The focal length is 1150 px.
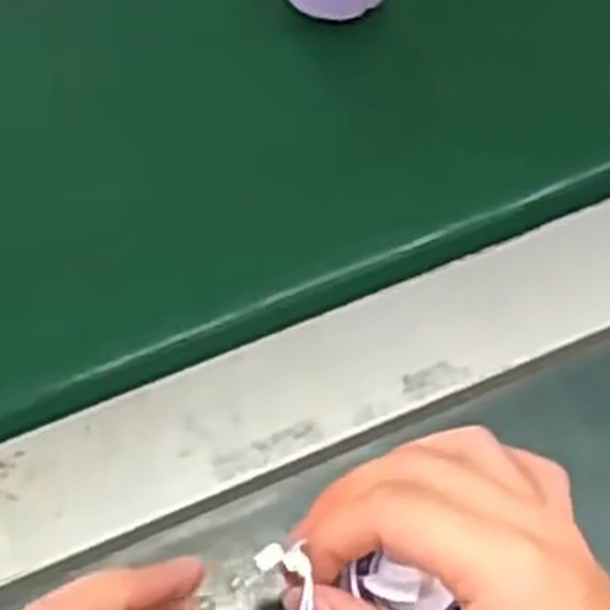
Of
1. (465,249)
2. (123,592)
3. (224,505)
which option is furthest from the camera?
(465,249)

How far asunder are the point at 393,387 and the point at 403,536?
9.3 cm

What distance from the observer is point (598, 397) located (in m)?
0.435

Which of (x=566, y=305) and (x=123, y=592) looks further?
(x=566, y=305)

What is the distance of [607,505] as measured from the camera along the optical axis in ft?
1.377

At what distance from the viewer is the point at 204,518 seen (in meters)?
0.413

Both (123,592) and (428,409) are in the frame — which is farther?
(428,409)

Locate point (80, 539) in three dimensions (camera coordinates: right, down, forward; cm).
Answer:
(-7.9, 8.3, 40.1)

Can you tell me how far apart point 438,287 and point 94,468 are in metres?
0.148

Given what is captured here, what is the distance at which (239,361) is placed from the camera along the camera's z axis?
1.421 feet

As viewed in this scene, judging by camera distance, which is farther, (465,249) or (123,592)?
(465,249)

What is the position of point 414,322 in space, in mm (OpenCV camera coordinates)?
(42, 7, 440)

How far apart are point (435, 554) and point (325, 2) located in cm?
24.8

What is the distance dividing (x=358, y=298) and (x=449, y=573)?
141 millimetres

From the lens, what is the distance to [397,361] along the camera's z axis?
1.416ft

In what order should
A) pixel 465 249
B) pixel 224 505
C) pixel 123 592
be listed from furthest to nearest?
1. pixel 465 249
2. pixel 224 505
3. pixel 123 592

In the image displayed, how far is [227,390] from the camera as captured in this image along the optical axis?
1.405 ft

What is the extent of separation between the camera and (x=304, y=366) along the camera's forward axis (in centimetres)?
43.0

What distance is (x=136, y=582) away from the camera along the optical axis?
33.0cm

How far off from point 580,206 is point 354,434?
13.5 centimetres

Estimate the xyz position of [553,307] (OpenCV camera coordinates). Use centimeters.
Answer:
(9.6, 0.1, 44.4)

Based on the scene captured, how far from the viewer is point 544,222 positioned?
1.522ft
